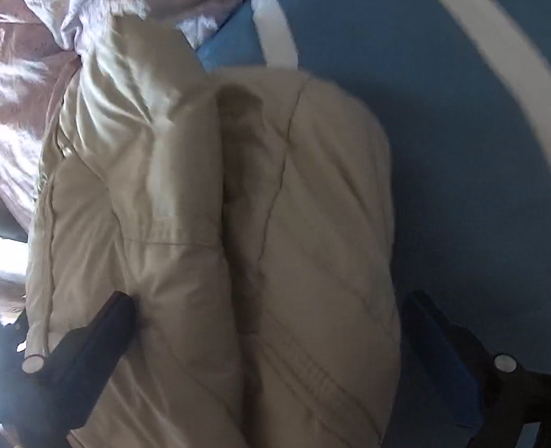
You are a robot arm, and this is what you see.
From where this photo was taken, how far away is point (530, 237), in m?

~0.097 m.

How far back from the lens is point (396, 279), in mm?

~134 mm.

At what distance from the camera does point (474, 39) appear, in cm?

~12.0 cm.

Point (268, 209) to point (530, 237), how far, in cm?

~10.3 cm.

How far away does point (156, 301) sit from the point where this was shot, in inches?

~3.9 in.

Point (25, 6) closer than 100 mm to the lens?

Nope.

